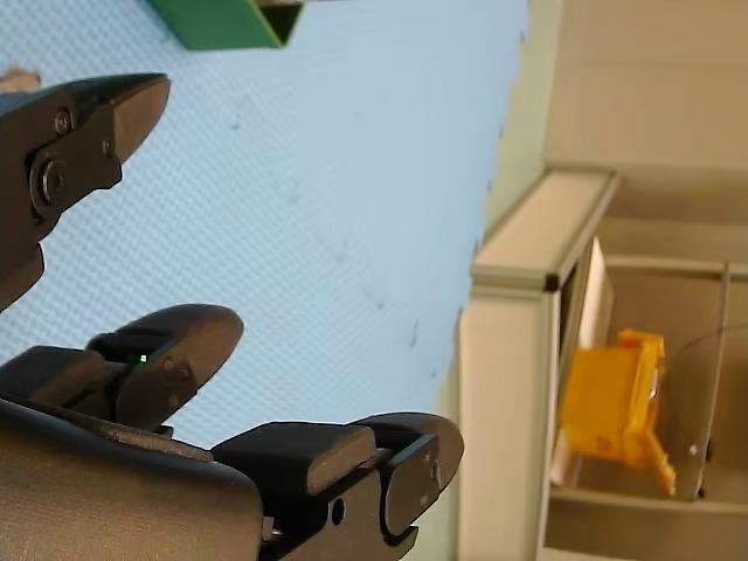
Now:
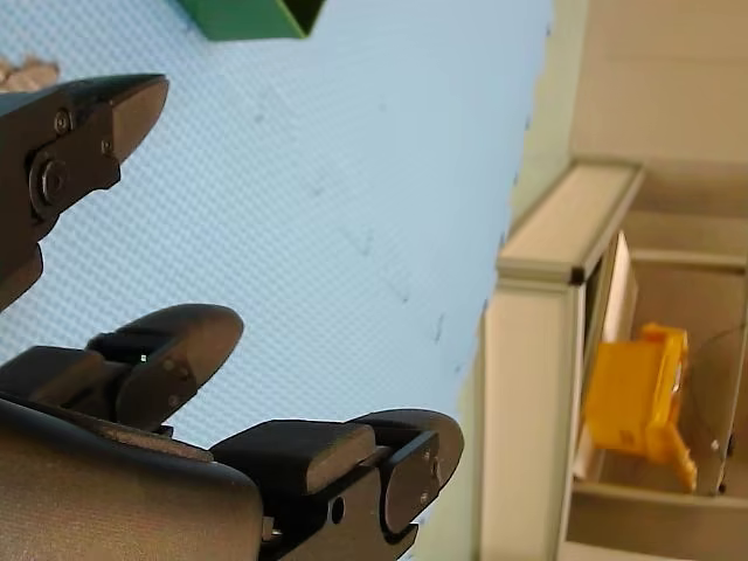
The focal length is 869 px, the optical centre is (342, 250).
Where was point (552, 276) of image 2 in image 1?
[526, 283]
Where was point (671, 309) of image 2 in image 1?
[647, 315]
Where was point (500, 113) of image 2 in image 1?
[474, 121]
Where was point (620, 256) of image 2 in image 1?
[594, 263]
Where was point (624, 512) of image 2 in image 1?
[602, 518]
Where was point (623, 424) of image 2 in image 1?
[600, 430]
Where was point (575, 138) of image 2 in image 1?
[549, 145]
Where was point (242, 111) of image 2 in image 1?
[219, 120]
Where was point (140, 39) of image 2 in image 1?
[120, 49]
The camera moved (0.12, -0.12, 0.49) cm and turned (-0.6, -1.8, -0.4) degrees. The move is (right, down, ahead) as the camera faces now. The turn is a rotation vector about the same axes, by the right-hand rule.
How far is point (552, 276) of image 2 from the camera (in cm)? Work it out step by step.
Match in image 1: (526, 283)
Lens distortion: small
Without the rotation = (526, 283) rotated by (0.6, 1.8, 0.4) degrees = (554, 275)
Shift in x = 554 - 552 = 2 px, too small to triangulate
Estimated depth ~ 143.6 cm
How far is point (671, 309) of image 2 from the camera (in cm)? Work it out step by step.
Match in image 1: (647, 315)
Lens distortion: too large to triangulate
Estimated depth ~ 174.5 cm
